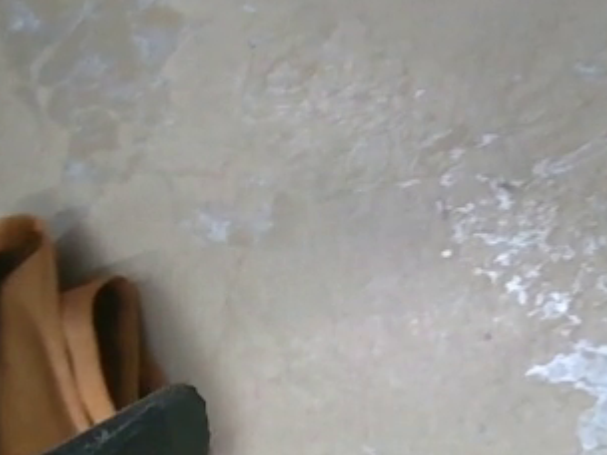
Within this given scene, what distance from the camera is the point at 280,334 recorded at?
332 millimetres

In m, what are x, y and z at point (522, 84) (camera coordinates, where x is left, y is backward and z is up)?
(-0.070, -0.276, 0.046)

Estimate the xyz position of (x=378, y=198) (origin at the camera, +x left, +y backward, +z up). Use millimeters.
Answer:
(-27, -307, 10)

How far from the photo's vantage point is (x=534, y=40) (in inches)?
10.78

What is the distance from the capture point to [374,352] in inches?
12.16

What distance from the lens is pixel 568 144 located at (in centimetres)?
26.7

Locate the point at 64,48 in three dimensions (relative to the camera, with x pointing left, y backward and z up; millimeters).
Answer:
(96, -392, 73)

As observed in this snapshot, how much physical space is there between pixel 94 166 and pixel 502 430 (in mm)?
204

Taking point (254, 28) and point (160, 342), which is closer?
point (254, 28)

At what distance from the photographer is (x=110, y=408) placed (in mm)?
332

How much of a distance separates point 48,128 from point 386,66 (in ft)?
0.541

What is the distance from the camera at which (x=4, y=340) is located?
1.248 feet

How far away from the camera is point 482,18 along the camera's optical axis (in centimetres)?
28.4

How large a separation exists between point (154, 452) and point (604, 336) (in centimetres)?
17.6

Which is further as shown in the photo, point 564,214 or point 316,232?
point 316,232

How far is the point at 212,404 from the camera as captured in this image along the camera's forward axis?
35.1 cm

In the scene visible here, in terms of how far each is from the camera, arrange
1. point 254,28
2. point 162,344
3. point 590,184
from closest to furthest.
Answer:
point 590,184 < point 254,28 < point 162,344

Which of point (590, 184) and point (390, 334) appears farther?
point (390, 334)

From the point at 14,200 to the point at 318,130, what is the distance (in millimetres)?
161

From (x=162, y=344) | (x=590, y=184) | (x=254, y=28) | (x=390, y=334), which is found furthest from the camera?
(x=162, y=344)

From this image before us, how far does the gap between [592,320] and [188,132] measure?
0.175 metres

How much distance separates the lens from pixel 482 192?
284 millimetres

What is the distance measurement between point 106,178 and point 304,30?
11.1cm
